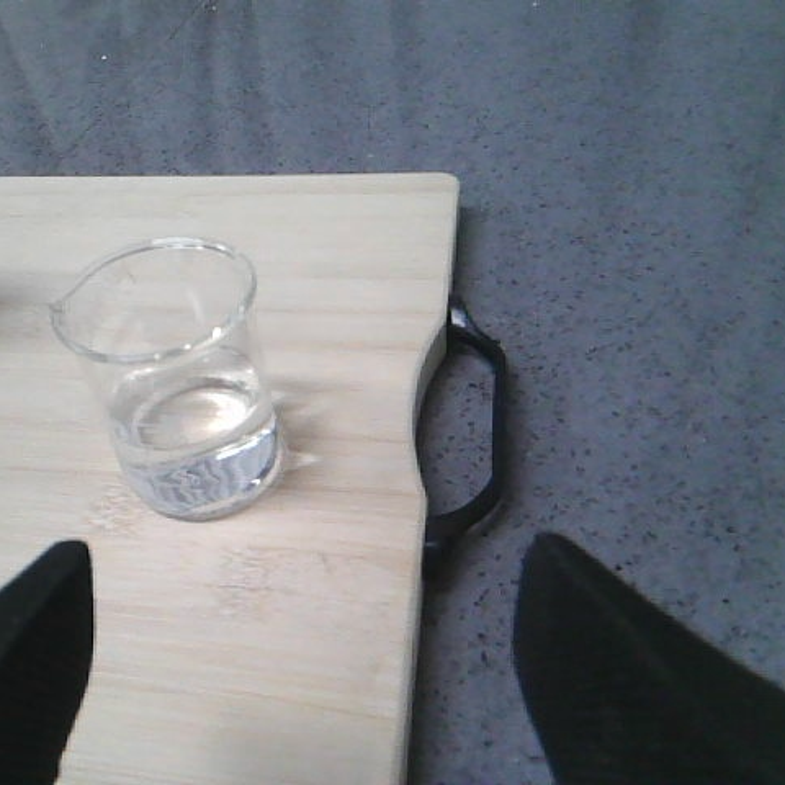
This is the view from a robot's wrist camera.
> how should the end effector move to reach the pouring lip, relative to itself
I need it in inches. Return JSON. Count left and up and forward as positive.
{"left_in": 1, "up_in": 1, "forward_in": 3}
